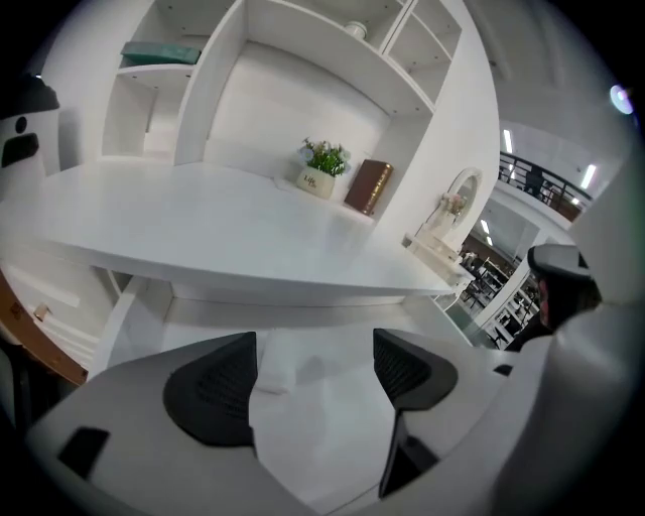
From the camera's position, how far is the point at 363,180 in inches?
23.80

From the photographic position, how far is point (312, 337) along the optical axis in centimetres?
21.6

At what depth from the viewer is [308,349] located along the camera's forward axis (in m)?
0.197

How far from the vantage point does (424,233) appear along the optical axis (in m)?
1.042

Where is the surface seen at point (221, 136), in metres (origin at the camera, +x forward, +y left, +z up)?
(0.400, 0.356, 0.436)

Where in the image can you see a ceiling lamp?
(615, 96)

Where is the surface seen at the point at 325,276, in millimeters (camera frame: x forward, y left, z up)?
(157, -5, -20)

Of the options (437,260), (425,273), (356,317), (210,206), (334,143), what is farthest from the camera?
(437,260)

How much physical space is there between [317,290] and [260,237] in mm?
88

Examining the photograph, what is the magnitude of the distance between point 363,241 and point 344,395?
0.277 meters

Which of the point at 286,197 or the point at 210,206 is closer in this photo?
the point at 210,206

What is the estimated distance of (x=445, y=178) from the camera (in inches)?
33.45

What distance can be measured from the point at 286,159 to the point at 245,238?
53.2 centimetres

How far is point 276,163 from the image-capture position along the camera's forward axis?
0.528m

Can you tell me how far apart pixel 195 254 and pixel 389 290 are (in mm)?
223

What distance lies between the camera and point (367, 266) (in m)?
0.220

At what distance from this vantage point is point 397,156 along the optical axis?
504mm

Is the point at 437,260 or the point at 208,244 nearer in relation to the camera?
the point at 208,244
